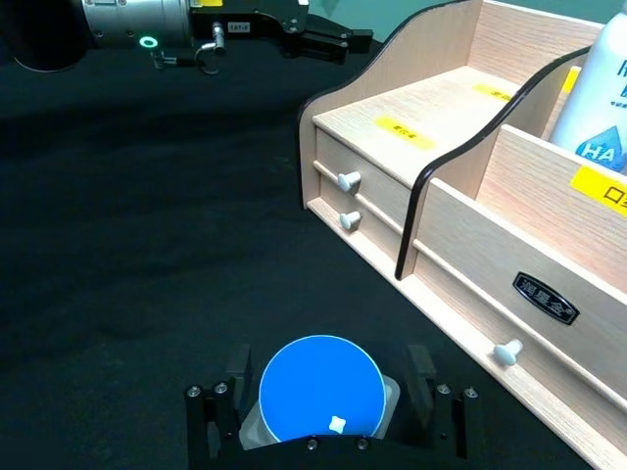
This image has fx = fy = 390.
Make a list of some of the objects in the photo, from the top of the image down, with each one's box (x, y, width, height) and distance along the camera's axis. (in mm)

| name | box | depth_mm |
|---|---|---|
| wooden desktop organizer | [299, 0, 328, 470] | 212 |
| white blue bottle | [550, 1, 77, 173] | 197 |

